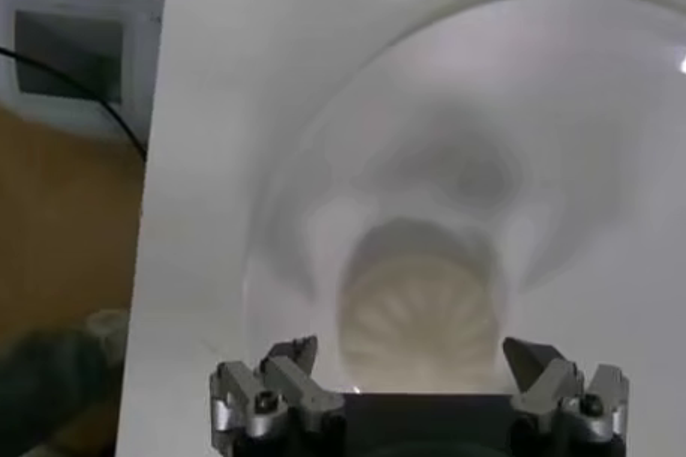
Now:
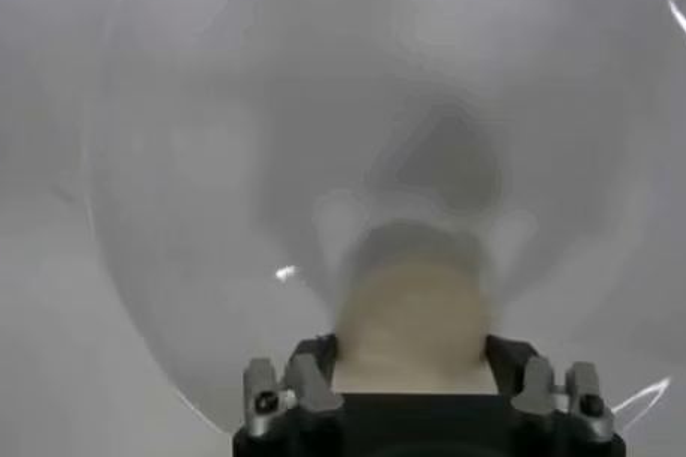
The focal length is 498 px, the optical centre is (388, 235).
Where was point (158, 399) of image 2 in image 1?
out of view
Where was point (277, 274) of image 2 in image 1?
hidden
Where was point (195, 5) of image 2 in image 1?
[337, 181]
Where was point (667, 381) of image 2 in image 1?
out of view
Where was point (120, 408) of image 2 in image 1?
out of view
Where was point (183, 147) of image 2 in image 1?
[322, 303]
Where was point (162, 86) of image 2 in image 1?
[306, 252]
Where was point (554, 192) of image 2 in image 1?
[663, 333]
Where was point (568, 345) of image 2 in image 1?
out of view
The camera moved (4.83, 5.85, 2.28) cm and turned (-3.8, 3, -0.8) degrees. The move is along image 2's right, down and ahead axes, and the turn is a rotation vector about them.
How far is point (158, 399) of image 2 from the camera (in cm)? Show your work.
In image 1: out of view, so can't triangulate
Depth by eye ≈ 25.4 cm
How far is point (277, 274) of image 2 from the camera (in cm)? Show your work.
In image 1: hidden, so can't triangulate
Depth by eye ≈ 25.0 cm
